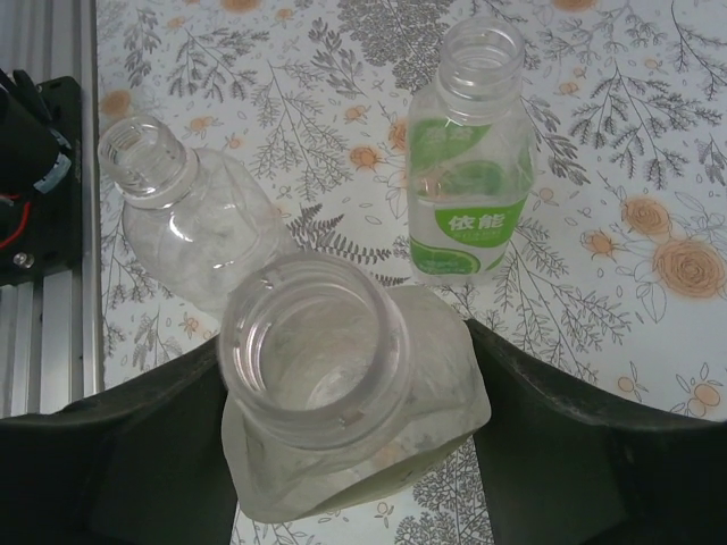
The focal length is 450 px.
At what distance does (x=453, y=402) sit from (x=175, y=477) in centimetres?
6.1

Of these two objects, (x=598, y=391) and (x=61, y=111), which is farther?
(x=61, y=111)

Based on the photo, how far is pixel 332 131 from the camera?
35.3cm

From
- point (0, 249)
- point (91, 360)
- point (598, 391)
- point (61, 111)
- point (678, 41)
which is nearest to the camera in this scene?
point (598, 391)

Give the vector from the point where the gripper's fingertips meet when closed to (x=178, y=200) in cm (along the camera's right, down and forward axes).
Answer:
(-7.0, -4.6, 2.2)

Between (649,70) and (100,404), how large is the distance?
0.41 m

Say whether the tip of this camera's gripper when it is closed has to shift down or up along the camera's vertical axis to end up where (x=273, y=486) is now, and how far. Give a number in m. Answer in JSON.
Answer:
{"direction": "down", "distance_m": 0.030}

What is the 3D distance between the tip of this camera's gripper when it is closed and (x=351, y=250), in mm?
163

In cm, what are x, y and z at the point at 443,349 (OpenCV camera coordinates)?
(1.9, 2.0, 11.1)

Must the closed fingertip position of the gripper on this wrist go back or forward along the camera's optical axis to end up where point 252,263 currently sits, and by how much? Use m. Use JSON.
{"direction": "forward", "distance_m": 0.060}

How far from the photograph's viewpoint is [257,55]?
1.309 feet

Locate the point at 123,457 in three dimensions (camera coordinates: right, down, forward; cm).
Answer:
(-3.6, 2.8, 6.6)

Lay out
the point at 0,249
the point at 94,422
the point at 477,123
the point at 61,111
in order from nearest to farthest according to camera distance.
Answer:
the point at 94,422, the point at 477,123, the point at 0,249, the point at 61,111

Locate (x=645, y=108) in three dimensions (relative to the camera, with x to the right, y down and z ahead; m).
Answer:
(0.208, -0.120, 0.328)

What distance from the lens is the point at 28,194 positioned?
34.4 cm

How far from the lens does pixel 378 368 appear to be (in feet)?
0.32

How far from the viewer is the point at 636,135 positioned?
319 mm

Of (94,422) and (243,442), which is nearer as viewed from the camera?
(94,422)

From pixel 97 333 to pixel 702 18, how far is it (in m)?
0.52

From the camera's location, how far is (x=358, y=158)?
34.0 cm

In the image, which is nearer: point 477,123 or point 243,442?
point 243,442

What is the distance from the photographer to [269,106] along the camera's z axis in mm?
372

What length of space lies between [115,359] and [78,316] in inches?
1.92

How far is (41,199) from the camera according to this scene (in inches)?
13.62

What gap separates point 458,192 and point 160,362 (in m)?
0.22

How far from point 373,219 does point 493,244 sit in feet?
0.35

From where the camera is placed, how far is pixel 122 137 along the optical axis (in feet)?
0.54
